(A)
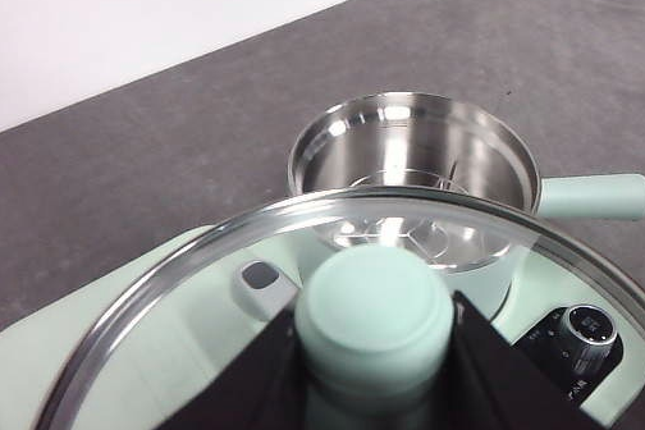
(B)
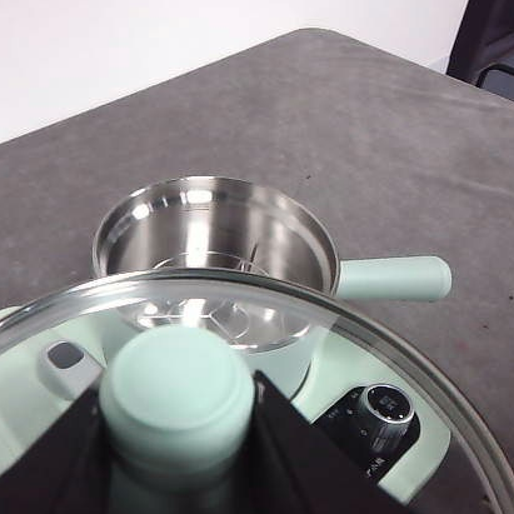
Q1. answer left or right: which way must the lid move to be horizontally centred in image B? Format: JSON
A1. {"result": "left"}

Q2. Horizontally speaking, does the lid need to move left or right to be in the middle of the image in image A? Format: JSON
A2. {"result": "left"}

